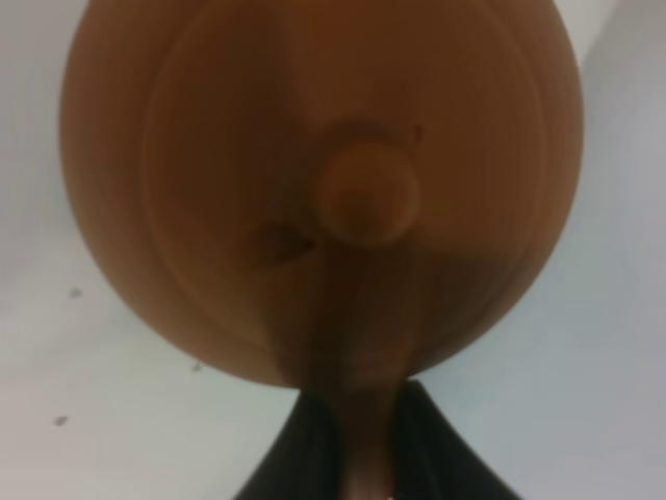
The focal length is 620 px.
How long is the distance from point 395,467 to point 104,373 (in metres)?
0.142

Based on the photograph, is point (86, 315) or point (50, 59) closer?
point (50, 59)

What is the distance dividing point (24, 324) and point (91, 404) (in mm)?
56

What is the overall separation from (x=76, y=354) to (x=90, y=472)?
0.250ft

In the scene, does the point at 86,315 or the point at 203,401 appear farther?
the point at 203,401

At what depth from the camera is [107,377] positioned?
0.218m

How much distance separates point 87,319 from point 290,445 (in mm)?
121

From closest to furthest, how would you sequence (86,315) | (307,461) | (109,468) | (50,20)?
(307,461)
(50,20)
(86,315)
(109,468)

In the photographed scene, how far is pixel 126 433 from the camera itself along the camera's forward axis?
250 mm

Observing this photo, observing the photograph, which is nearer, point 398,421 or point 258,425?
point 398,421

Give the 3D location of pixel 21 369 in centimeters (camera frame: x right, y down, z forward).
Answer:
(-9.2, 3.4, 18.8)

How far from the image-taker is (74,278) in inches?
7.03

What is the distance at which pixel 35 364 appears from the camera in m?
0.190

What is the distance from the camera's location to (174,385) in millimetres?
251

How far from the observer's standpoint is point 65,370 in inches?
7.92

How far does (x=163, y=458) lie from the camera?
284 mm

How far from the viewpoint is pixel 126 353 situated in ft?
0.712

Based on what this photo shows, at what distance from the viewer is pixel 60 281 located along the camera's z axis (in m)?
0.176

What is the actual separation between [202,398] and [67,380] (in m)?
0.077

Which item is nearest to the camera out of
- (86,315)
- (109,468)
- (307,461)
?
(307,461)

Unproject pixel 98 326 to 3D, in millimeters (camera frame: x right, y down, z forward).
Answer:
(-73, 23, 198)

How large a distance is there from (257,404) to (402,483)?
22.3cm

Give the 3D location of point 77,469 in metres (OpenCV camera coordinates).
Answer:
(-0.097, 0.083, 0.244)
